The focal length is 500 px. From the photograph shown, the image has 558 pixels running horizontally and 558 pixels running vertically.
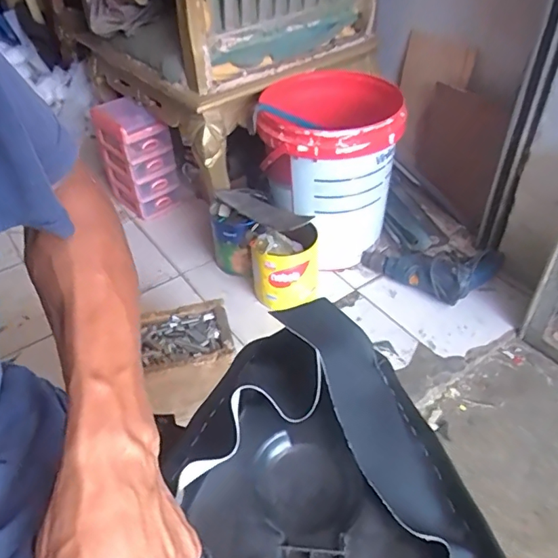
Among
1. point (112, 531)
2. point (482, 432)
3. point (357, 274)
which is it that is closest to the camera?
point (112, 531)

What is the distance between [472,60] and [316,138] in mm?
463

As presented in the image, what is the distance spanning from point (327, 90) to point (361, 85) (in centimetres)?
8.2

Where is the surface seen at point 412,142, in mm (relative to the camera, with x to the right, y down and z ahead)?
(345, -352, 1295)

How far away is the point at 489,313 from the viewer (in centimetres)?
110.1

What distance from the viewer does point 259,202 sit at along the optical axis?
44.87 inches

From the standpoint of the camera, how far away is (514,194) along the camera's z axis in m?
1.069

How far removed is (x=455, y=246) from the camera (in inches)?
49.16

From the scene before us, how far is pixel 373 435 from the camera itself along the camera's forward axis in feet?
1.352

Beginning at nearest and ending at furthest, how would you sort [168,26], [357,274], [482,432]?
[482,432] → [168,26] → [357,274]

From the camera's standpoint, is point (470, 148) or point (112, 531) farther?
point (470, 148)

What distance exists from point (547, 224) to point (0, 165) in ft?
3.360

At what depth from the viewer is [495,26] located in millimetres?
1019

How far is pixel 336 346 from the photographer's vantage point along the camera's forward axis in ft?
1.460

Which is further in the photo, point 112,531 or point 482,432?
point 482,432

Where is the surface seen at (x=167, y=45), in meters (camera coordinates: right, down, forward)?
(-0.235, -0.490, 1.053)

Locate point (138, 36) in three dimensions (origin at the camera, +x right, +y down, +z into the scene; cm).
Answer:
(-32.0, -55.3, 114.2)

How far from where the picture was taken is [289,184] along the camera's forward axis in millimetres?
1057

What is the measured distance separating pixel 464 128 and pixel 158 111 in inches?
28.01

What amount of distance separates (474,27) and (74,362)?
111.2 cm

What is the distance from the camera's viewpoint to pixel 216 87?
105.0cm

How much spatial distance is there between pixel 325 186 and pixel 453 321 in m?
0.395

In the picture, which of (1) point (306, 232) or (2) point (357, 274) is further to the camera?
(2) point (357, 274)
